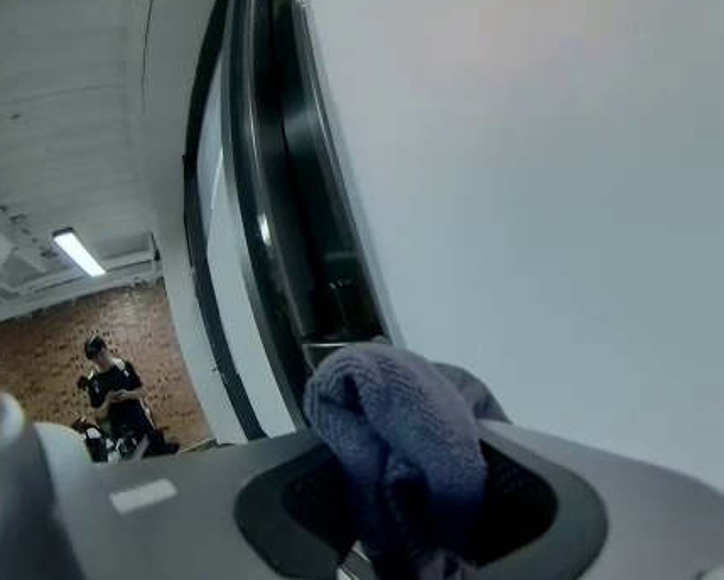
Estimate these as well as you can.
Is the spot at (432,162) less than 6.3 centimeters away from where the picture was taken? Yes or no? No.
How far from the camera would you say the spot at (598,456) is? ~4.7 centimeters.
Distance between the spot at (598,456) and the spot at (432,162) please ~17.4 centimeters.
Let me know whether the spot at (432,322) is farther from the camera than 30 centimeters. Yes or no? No.
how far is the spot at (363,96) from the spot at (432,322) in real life ~19.7 centimeters.
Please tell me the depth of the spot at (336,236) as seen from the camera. ~23.0 centimeters.
